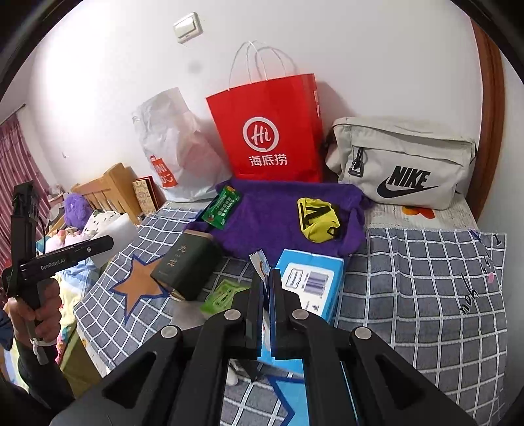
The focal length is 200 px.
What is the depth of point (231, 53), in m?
0.388
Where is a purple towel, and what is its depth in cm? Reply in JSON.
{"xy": [278, 216], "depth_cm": 43.4}
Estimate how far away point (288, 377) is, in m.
0.201
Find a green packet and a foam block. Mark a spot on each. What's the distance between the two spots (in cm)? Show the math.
Green packet: at (222, 206), depth ≈ 47.8 cm
Foam block: at (115, 229), depth ≈ 21.4 cm
Gap in the image plane ≈ 10.8 cm
Depth gap = 47.8 - 21.4 = 26.4 cm
Straight-line distance = sqrt(gap in the image plane^2 + depth gap^2) = sqrt(10.8^2 + 26.4^2) = 28.5 cm
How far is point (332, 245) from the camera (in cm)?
34.0
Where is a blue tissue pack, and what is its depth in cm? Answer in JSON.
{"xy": [310, 279], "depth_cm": 24.3}
